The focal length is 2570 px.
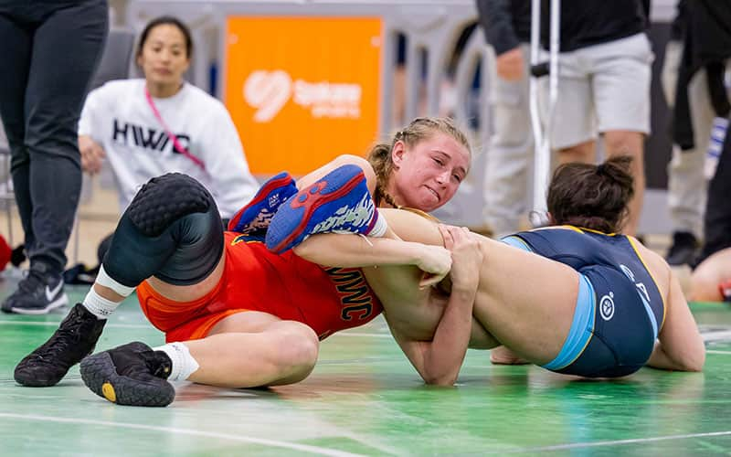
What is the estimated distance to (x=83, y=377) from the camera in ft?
17.2

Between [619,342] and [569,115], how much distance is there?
6142 mm

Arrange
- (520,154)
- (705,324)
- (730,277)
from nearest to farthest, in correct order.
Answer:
(705,324)
(730,277)
(520,154)

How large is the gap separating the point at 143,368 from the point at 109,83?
6.58 meters

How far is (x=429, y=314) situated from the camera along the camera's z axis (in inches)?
241

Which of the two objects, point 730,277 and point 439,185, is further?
point 730,277

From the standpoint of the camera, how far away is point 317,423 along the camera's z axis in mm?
4965

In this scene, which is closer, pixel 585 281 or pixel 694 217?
pixel 585 281

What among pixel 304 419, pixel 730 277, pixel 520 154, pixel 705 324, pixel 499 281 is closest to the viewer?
pixel 304 419

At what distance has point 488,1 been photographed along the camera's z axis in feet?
39.5

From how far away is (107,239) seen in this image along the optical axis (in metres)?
11.6

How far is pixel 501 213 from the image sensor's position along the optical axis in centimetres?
1444

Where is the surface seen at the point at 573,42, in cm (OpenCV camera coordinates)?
(97, -87, 1203)

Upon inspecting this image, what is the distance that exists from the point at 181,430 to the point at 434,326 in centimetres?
156

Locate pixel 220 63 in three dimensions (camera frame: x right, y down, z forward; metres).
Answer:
(-0.98, -1.12, 17.42)

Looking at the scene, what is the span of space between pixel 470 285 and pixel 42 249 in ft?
10.3

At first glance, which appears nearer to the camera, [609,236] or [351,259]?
[351,259]

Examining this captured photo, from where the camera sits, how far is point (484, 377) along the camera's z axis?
6636mm

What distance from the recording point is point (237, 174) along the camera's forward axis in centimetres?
1119

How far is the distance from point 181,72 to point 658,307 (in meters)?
5.12

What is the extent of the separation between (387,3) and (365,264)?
11.6 m

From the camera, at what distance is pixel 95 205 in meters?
19.8

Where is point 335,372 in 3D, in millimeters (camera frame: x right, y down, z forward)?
(-77, 373, 6659)
